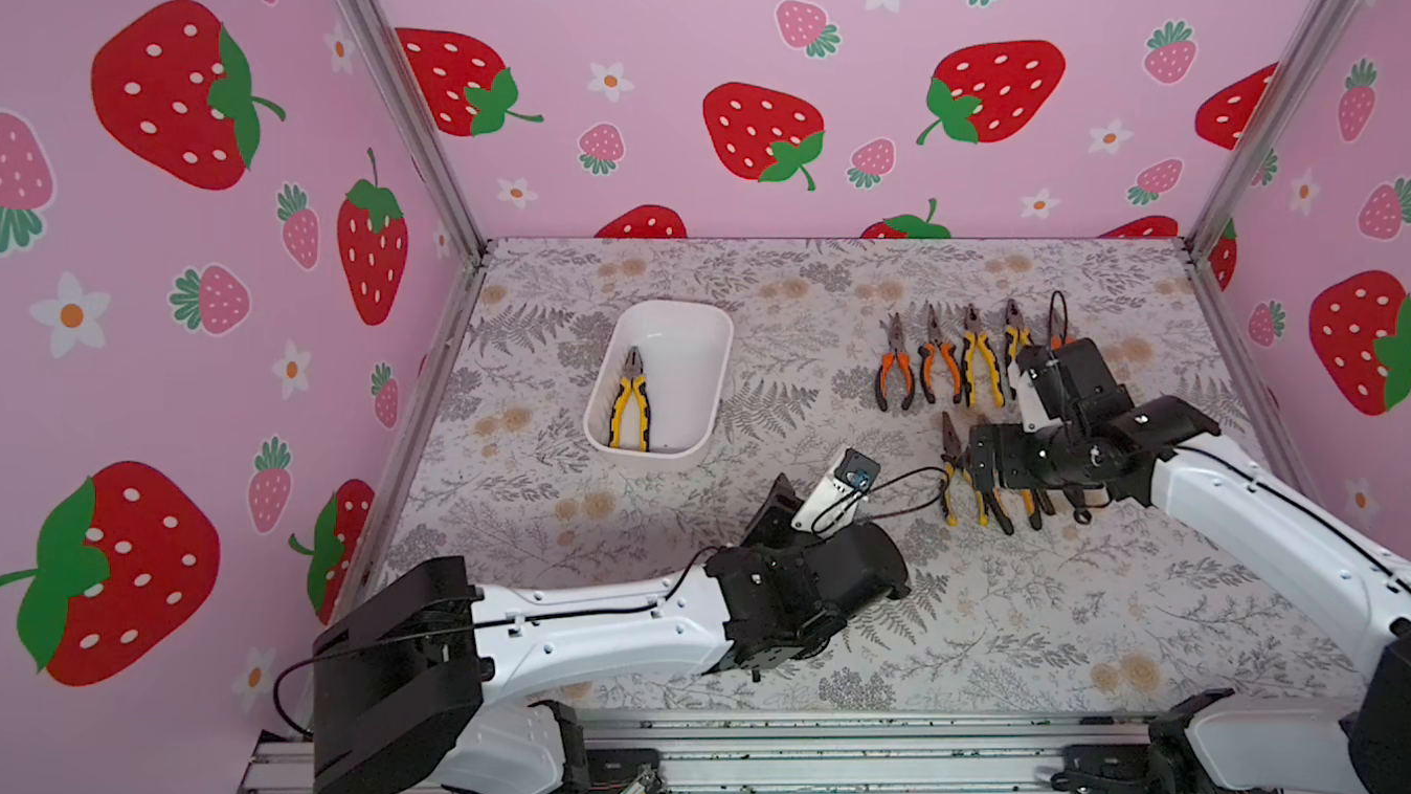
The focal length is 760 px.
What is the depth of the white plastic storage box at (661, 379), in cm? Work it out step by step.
Edges: (650, 460), (672, 298)
Real size: about 22.5 cm
Size in pixels = sqrt((672 - 650)^2 + (460 - 298)^2) = 163 px
Depth = focal length * real size / size in pixels = 760 * 22.5 / 163 = 104.9 cm
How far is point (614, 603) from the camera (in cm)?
50.7
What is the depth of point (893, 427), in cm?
101.5
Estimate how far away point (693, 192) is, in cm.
120.0
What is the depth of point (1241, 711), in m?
0.615
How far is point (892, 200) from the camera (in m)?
1.206
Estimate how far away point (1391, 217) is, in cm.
86.7
